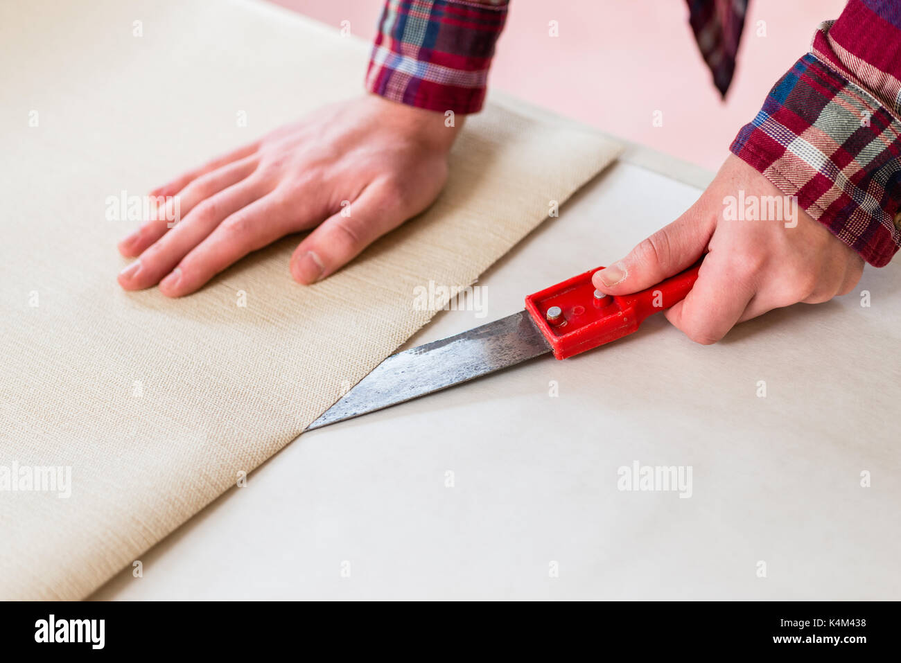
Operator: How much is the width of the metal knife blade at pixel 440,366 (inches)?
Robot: Approximately 0.8 inches.
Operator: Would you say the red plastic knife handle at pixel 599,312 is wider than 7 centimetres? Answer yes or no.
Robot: No
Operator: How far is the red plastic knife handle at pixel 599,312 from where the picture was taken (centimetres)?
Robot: I'd estimate 49.9 centimetres.
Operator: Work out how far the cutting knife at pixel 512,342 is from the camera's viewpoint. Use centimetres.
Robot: Looks like 49.5 centimetres.
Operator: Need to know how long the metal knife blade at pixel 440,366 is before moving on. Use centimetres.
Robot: Roughly 11.0 centimetres.
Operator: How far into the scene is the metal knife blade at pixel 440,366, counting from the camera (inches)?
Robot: Somewhere near 19.3 inches.
